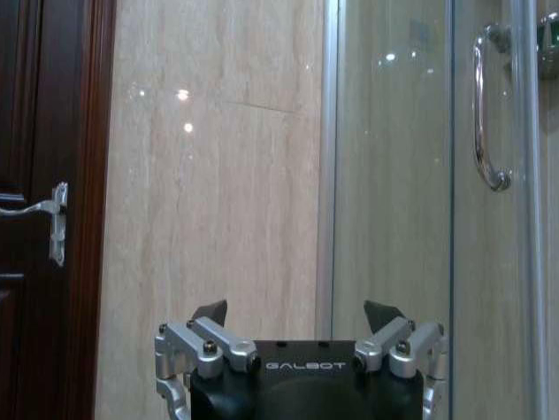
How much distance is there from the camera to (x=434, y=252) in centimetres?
43.2

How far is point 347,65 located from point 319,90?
84 millimetres

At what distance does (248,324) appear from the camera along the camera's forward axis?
70.9 centimetres

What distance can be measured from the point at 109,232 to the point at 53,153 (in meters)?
0.23

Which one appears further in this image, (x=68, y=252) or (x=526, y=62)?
(x=68, y=252)

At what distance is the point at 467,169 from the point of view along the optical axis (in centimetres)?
38.2

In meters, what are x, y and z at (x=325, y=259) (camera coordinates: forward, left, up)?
(0.742, -0.120, -0.094)

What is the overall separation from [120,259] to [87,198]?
0.12 metres

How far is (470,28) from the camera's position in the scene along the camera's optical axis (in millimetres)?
398

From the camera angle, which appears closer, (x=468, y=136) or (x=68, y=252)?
(x=468, y=136)

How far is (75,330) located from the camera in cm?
61.3

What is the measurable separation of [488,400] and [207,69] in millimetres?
713

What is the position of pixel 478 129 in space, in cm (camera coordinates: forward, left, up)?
(36.3, -25.3, 7.6)

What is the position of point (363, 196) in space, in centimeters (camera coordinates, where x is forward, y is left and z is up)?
(68.7, -20.0, 2.5)

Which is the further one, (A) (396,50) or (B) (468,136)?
(A) (396,50)

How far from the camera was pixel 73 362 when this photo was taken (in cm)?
61.2

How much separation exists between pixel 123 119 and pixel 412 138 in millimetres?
612

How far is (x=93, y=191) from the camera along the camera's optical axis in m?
0.63

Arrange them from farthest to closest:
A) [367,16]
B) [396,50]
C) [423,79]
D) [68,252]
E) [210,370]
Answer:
[367,16] → [68,252] → [396,50] → [423,79] → [210,370]

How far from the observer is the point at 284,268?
737 millimetres

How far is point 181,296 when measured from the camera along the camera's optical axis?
0.68 m

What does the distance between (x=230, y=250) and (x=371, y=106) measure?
41.5 cm

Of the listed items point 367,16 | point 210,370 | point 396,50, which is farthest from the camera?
point 367,16
